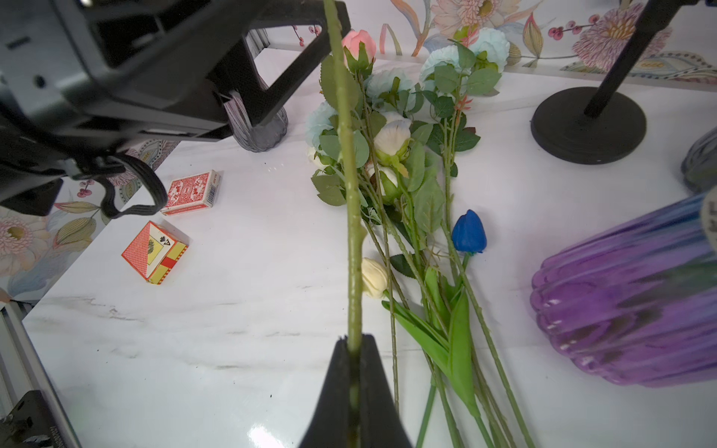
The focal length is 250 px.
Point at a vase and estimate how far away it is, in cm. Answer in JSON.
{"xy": [623, 297], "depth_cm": 15.7}
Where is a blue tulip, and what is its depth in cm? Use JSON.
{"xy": [469, 234], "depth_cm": 26.5}
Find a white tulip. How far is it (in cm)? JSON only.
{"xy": [374, 274], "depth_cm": 27.3}
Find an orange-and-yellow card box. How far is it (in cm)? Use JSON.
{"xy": [153, 252], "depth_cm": 39.3}
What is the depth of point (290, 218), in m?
0.38
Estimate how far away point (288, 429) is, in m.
0.26
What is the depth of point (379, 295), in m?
0.27
